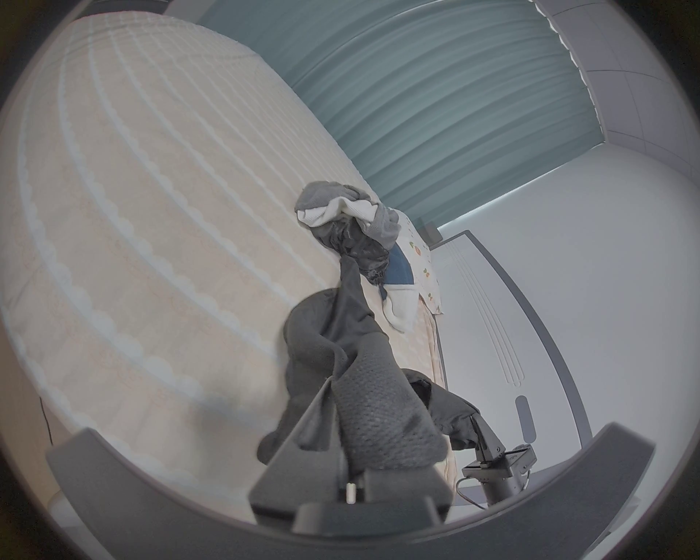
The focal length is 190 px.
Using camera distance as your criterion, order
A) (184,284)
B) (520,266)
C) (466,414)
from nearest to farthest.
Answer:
(184,284), (466,414), (520,266)

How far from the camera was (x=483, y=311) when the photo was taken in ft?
2.413

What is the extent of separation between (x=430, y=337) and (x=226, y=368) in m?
0.789

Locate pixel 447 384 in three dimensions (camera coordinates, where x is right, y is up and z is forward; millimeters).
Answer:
(377, -397, 619)

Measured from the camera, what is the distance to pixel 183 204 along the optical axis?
0.557 feet

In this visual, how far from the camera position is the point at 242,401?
147mm

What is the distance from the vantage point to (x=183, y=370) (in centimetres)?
11.9

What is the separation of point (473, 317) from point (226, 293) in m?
0.906

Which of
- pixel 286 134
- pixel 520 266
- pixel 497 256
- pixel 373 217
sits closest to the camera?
pixel 373 217

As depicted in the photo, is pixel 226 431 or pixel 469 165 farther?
pixel 469 165

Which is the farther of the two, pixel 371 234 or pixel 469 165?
pixel 469 165

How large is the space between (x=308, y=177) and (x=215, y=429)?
541 mm

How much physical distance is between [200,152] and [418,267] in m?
0.842

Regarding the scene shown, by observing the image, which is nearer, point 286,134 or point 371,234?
point 371,234

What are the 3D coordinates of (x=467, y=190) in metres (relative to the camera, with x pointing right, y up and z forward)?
(1.025, 0.770, 1.373)

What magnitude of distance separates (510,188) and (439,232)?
31.54 inches

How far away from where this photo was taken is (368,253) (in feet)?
1.538

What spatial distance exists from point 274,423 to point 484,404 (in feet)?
2.189

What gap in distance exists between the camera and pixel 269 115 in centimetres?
44.3

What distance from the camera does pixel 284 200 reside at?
34.2 centimetres

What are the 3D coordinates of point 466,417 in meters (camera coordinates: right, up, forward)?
(0.160, -0.188, 0.197)

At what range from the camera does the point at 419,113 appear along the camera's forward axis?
1.073 metres

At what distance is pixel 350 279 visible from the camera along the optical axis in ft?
1.221
